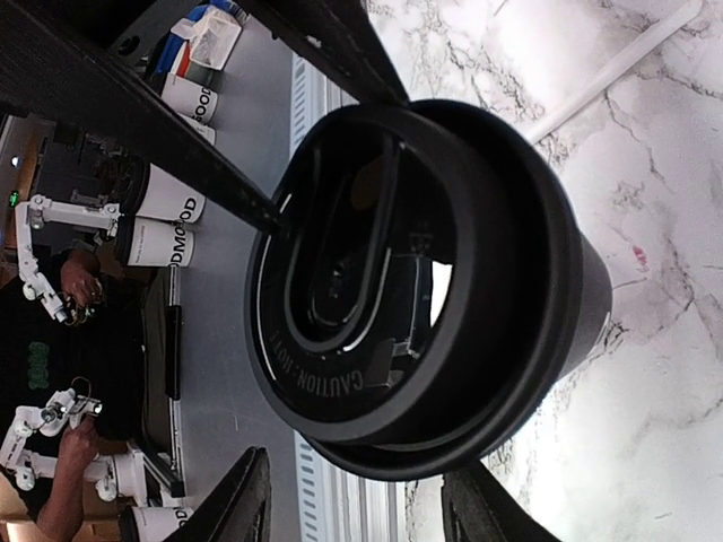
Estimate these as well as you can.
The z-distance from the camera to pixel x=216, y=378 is 45.4 centimeters.
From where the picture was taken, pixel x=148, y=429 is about 79.7 centimeters away.
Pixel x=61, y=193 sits 242.6 centimeters from the camera.
